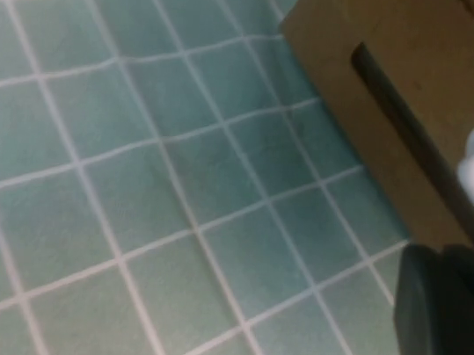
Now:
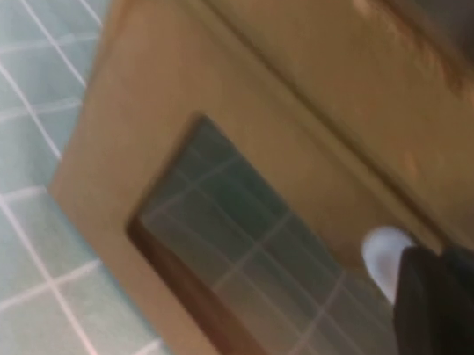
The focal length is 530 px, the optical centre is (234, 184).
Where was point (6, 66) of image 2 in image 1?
out of view
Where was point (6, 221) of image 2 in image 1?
[248, 54]
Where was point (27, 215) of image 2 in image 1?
[262, 53]
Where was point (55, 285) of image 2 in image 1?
[284, 107]
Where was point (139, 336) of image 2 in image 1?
[343, 158]
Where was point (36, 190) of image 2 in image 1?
[267, 35]
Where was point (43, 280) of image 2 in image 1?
[276, 102]
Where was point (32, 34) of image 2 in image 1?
out of view
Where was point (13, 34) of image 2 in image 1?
out of view
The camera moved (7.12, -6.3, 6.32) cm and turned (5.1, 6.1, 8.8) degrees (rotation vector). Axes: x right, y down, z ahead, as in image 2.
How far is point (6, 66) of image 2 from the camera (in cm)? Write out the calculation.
Same point in image 1: out of view, so can't triangulate
Depth ≈ 30.5 cm
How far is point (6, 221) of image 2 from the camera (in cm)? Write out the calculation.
Same point in image 1: (248, 54)
Lens distortion: small
With the camera's turn undone = (248, 54) rotated by (-5.1, -6.1, -8.8) degrees = (176, 106)
Disparity in x = 176 − 6 = 170 px
Pixels from centre = 176 − 234 = -58 px
Depth = (focal length × move right − pixels from centre × move ahead) ÷ disparity = (530 × 7.12 − (-58) × 6.32) ÷ 170 = (3773.6 − (-366.56)) ÷ 170 = 4140.16 ÷ 170 = 24.4 cm
